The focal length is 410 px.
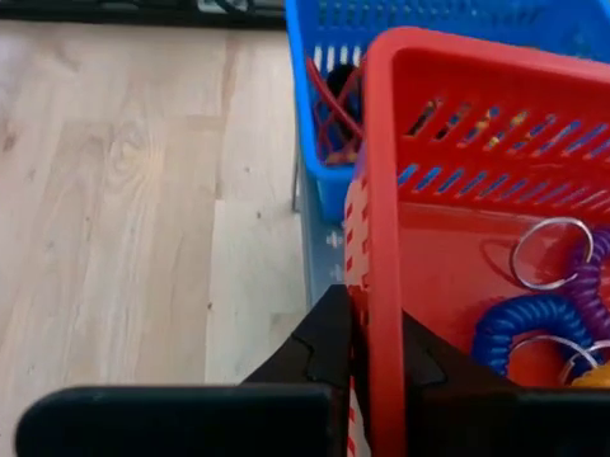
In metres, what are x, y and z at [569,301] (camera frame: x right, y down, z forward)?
(0.084, 0.023, 0.128)

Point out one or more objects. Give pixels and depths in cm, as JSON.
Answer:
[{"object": "red basket", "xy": [561, 191], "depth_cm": 12.5}]

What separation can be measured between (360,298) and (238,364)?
23.1 centimetres

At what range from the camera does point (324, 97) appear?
0.183 meters

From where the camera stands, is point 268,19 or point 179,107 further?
point 268,19

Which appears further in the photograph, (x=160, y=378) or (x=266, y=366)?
(x=160, y=378)

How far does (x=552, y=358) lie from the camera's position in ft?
0.416

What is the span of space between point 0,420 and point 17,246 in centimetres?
12.5

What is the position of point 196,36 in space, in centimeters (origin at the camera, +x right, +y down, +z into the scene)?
(-11.5, -20.3, 43.4)

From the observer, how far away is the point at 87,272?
1.029 ft

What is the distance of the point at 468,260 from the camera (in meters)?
0.129

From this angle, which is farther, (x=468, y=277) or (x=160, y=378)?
(x=160, y=378)

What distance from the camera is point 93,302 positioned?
30.4cm

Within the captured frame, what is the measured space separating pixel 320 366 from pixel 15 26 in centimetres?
51.8

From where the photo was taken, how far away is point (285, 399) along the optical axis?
0.035 m

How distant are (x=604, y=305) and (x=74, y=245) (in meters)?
0.337

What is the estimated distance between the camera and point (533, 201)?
0.130m

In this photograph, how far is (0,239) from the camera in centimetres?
31.9
